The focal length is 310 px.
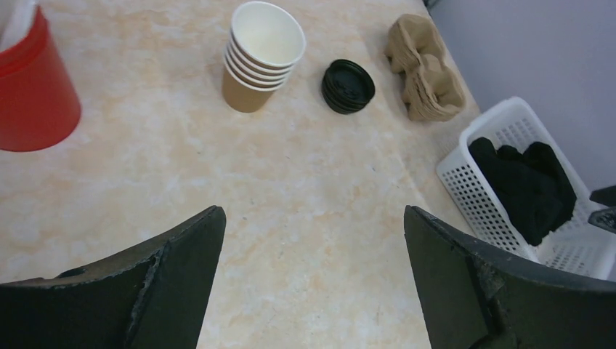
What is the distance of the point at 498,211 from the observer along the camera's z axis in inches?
20.01

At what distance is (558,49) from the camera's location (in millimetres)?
647

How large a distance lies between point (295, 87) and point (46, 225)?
1.256 ft

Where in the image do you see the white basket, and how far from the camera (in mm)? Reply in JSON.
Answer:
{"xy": [508, 120], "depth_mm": 651}

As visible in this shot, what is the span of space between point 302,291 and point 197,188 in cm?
19.6

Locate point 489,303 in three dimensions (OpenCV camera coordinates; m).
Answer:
(0.044, 0.032, 0.077)

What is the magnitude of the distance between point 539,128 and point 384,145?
33.2cm

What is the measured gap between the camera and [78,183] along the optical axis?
35.7 centimetres

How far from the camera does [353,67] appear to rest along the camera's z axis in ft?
1.836

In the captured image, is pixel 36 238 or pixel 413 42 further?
pixel 413 42

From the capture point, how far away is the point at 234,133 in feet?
1.506

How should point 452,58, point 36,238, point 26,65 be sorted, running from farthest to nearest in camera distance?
point 452,58
point 36,238
point 26,65

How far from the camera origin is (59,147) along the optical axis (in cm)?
36.0

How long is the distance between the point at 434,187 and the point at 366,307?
266 millimetres

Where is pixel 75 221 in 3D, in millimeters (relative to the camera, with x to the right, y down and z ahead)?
(-264, 52, 344)

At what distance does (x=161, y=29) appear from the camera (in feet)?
1.525

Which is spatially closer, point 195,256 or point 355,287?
point 195,256

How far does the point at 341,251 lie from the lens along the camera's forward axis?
0.467 metres
